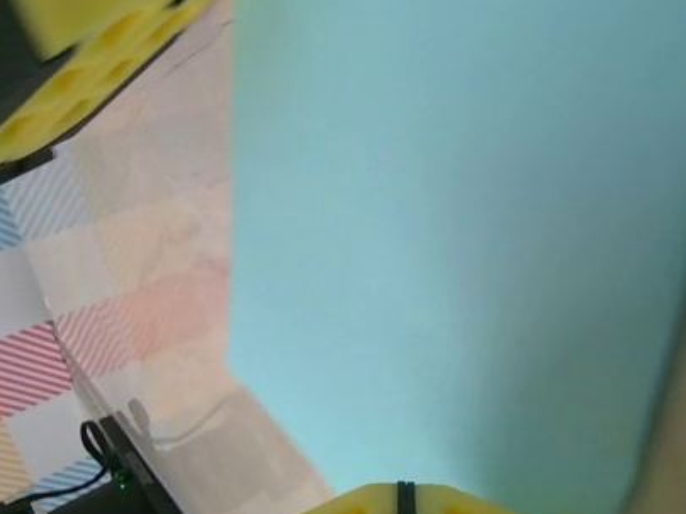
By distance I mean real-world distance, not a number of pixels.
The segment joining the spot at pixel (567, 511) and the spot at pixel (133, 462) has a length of 17.6 in.
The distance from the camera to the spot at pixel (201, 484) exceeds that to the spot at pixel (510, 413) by 9.2 in.
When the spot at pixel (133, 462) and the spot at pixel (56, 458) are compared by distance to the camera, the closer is the spot at pixel (133, 462).
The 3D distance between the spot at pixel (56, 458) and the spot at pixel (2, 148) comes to 29.2 in.
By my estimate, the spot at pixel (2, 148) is 4.2 in from the camera.
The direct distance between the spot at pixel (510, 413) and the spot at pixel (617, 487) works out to 0.7 in.
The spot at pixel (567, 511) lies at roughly 3.6 in from the camera.
